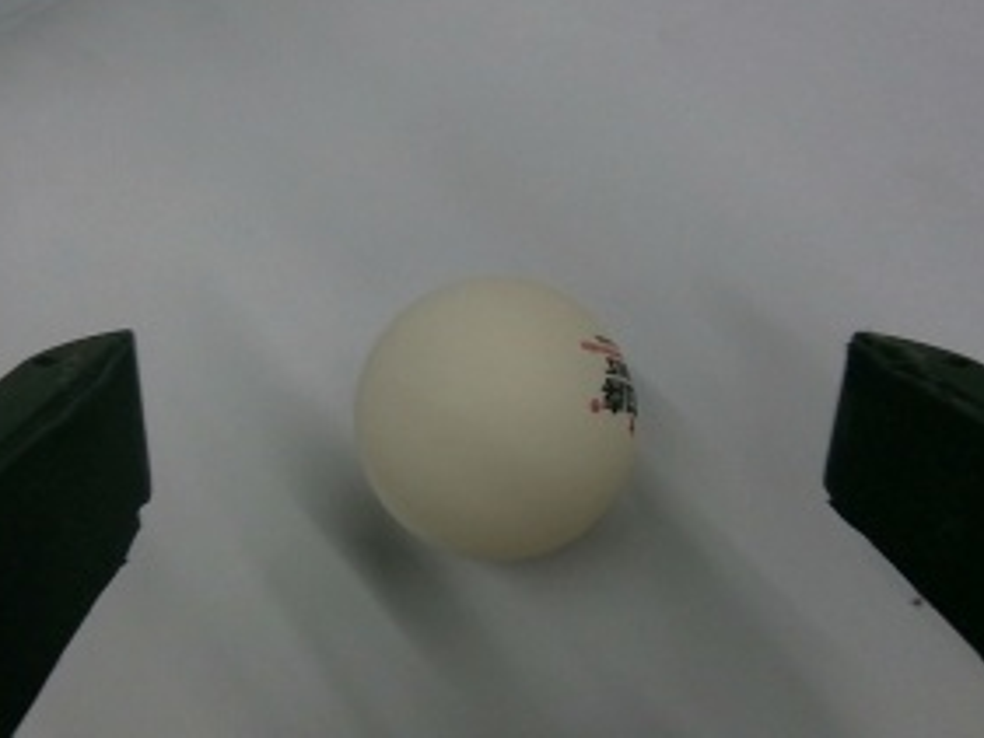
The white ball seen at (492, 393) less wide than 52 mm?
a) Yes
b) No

a) Yes

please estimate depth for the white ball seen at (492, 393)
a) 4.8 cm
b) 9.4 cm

b) 9.4 cm

